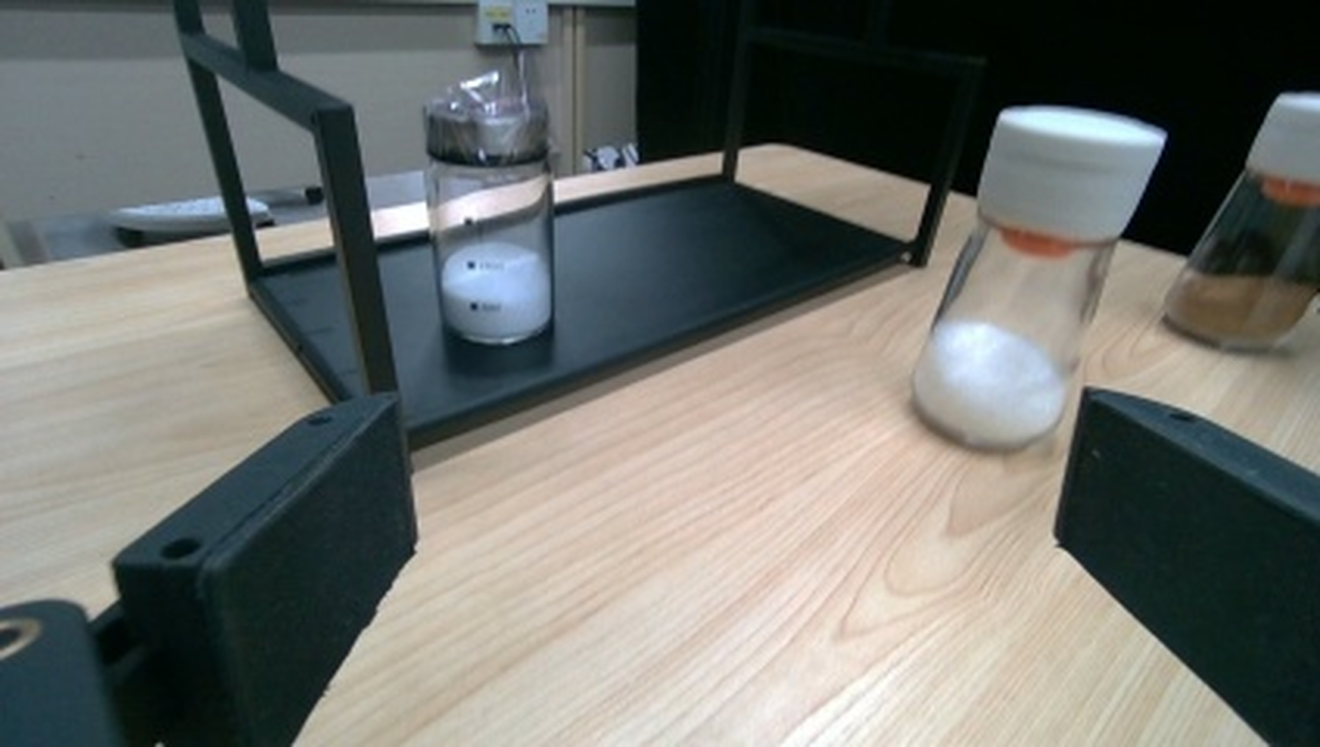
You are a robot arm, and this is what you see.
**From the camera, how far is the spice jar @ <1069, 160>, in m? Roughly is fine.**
0.27 m

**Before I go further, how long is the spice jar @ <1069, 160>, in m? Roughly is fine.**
0.17 m

